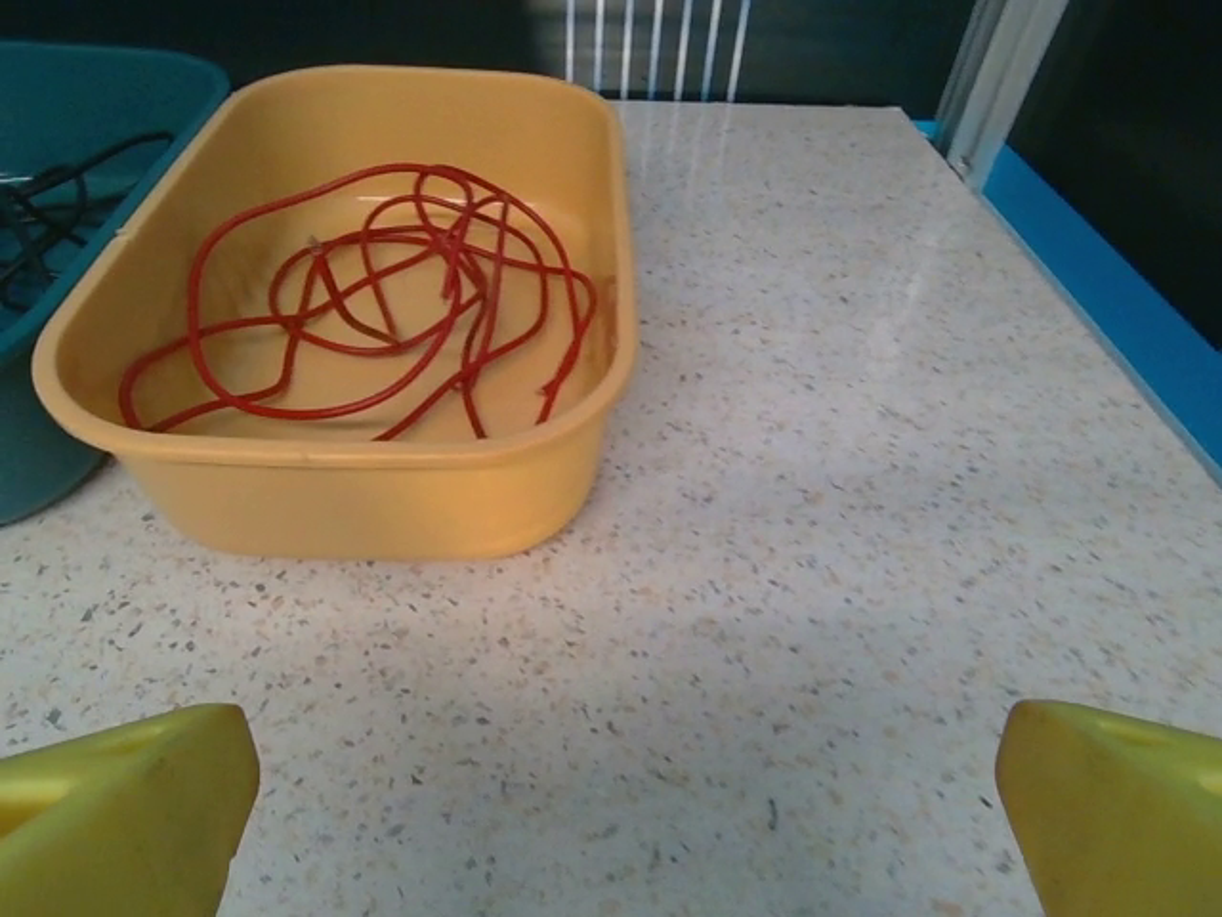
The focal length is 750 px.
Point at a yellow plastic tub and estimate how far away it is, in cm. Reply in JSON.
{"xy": [249, 486], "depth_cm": 19.0}
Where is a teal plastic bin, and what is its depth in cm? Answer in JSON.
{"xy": [73, 100], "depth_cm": 34.6}
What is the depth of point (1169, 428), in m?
0.306
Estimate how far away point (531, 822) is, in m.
0.187
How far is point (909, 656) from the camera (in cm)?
22.6
